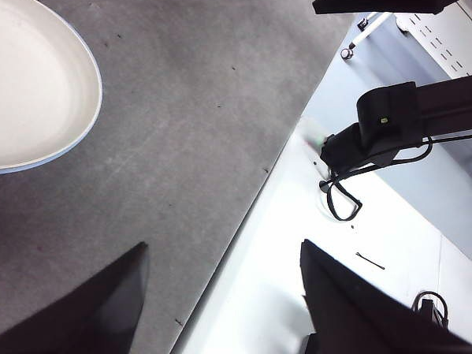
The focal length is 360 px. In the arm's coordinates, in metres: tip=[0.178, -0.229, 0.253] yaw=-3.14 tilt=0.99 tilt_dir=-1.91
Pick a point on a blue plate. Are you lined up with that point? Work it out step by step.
Blue plate: at (79, 137)
Going straight down, the gripper lands at: (100, 330)
Error right in the image ≈ -0.054 m
Error up in the image ≈ 0.139 m
Image right, in the arm's axes = (cos(yaw), sin(yaw)) = (cos(-3.14), sin(-3.14)) = (-1.000, -0.002)
Image up, in the arm's axes = (-sin(yaw), cos(yaw)) = (0.002, -1.000)
Move = error right · image right + error up · image up = -0.054 · (-1.000, -0.002) + 0.139 · (0.002, -1.000) = (0.054, -0.139) m
New position = tip + move = (0.178, -0.229) + (0.054, -0.139) = (0.232, -0.368) m
Distance to move = √(0.054² + (-0.139)²) = 0.149 m
Lined up (within 0.02 m)? 0.149 ≥ 0.02, so no
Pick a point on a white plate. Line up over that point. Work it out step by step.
White plate: at (23, 79)
Going straight down, the gripper lands at: (100, 330)
Error right in the image ≈ -0.113 m
Error up in the image ≈ 0.208 m
Image right, in the arm's axes = (cos(yaw), sin(yaw)) = (cos(-3.14), sin(-3.14)) = (-1.000, -0.002)
Image up, in the arm's axes = (-sin(yaw), cos(yaw)) = (0.002, -1.000)
Move = error right · image right + error up · image up = -0.113 · (-1.000, -0.002) + 0.208 · (0.002, -1.000) = (0.113, -0.208) m
New position = tip + move = (0.178, -0.229) + (0.113, -0.208) = (0.291, -0.437) m
Distance to move = √(0.113² + (-0.208)²) = 0.237 m
Lined up before moving (within 0.02 m)? 0.237 ≥ 0.02, so no
